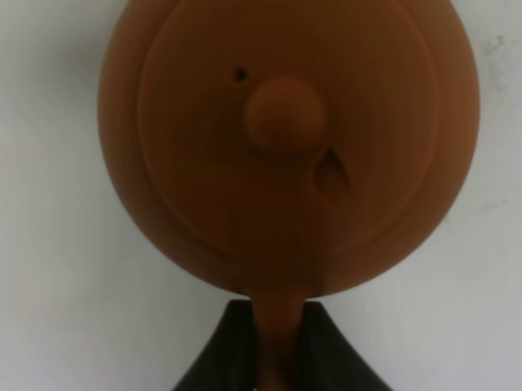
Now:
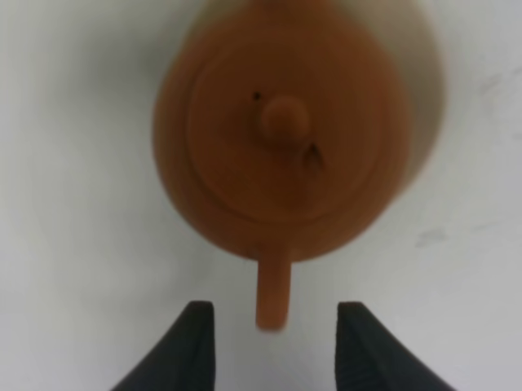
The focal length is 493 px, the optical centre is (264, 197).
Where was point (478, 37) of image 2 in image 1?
out of view
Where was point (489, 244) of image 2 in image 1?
[510, 233]
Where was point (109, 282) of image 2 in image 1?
[71, 281]
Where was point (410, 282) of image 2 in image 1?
[417, 276]
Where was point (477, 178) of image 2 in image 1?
[498, 156]
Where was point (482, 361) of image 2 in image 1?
[497, 361]
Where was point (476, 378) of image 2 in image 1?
[490, 380]
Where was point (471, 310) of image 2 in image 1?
[486, 307]
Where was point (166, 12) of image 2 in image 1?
out of view
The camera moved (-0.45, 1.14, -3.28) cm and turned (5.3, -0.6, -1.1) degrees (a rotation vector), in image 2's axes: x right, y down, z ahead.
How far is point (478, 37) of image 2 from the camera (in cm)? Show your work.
Match in image 1: out of view, so can't triangulate
Depth by eye ≈ 20.3 cm
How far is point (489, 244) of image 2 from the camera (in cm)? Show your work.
Match in image 1: (510, 233)
Lens distortion: small
Corrected for the turn = (510, 233) rotated by (-5.3, 0.6, 1.1) degrees = (518, 284)
Disparity in y = 284 - 244 = 40 px
Pixels from centre = 284 - 197 = 87 px
Depth = (focal length * move down - pixels from centre * move ahead) / disparity = (493 * 1.14 - 87 * (-3.28)) / 40 = (562.02 - (-285.36)) / 40 = 847.38 / 40 = 21.2 cm
